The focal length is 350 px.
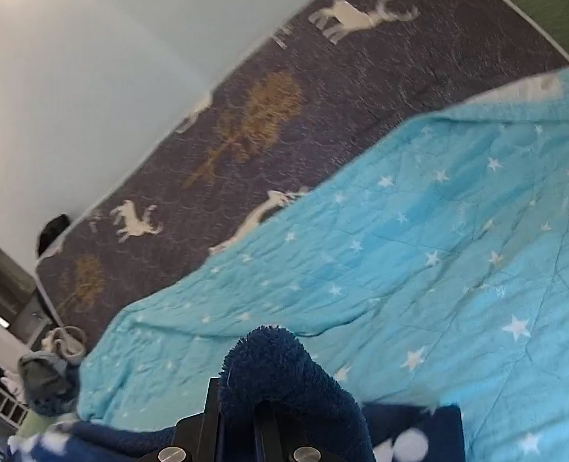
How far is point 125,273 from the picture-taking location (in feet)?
3.593

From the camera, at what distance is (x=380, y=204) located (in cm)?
59.9

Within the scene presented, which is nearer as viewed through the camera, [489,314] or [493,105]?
[489,314]

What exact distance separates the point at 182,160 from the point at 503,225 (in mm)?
880

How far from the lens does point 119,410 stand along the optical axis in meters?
0.792

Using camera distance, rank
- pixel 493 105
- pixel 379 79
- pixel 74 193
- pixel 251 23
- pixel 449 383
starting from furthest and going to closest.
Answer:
1. pixel 74 193
2. pixel 251 23
3. pixel 379 79
4. pixel 493 105
5. pixel 449 383

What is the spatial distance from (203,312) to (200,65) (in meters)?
0.785

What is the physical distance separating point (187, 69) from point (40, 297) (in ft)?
3.889

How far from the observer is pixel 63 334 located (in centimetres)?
110.9

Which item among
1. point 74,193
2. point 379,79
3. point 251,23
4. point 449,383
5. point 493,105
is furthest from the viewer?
point 74,193

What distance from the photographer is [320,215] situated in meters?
0.658

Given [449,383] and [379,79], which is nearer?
[449,383]

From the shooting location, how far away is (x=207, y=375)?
0.642 meters

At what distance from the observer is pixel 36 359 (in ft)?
3.367

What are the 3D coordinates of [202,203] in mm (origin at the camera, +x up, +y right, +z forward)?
(80, -223, 939)

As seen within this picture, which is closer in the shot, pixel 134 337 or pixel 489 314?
pixel 489 314

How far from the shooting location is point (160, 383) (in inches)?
29.29

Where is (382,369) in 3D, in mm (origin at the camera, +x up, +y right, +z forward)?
(-139, 106, 332)

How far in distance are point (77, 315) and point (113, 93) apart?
0.891 m

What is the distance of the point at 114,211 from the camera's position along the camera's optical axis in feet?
3.811

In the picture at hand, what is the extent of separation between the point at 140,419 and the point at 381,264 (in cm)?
65.8

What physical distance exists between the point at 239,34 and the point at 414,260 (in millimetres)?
856

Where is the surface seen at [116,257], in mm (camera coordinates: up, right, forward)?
(-76, -592, 1131)
